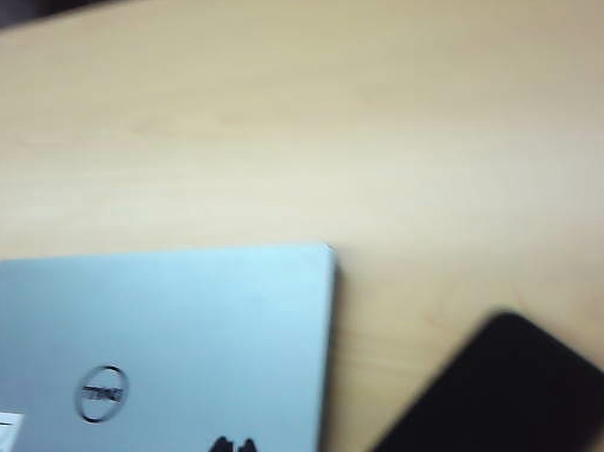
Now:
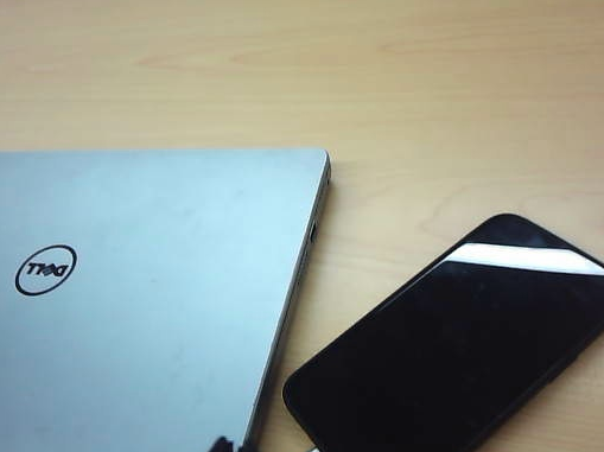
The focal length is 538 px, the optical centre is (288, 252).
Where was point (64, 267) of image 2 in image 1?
[119, 391]
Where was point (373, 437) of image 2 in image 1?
out of view
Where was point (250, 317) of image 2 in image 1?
[288, 440]
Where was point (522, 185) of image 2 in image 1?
[518, 268]
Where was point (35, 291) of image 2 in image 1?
[96, 417]
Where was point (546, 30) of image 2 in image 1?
[531, 71]
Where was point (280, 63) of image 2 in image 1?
[274, 126]
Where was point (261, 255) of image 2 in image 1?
[288, 372]
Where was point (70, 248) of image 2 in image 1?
[119, 370]
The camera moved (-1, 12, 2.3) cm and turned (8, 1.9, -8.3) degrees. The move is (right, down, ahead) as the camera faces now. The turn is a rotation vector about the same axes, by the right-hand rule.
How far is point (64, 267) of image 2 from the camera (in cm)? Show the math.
Match in image 1: (119, 391)
Lens distortion: small
Corrected for the turn = (119, 391) rotated by (-8, -1.9, 8.3) degrees = (66, 447)
Parallax in y = 447 - 267 = 180 px
Pixels from centre = 447 - 252 = 195 px
Depth = (focal length * move down - pixels from centre * move ahead) / parallax = (538 * 12 - 195 * 2.3) / 180 = (6456 - 448.5) / 180 = 6007.5 / 180 = 33.4 cm
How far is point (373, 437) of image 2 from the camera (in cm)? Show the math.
Match in image 1: out of view, so can't triangulate
Depth ≈ 23.5 cm
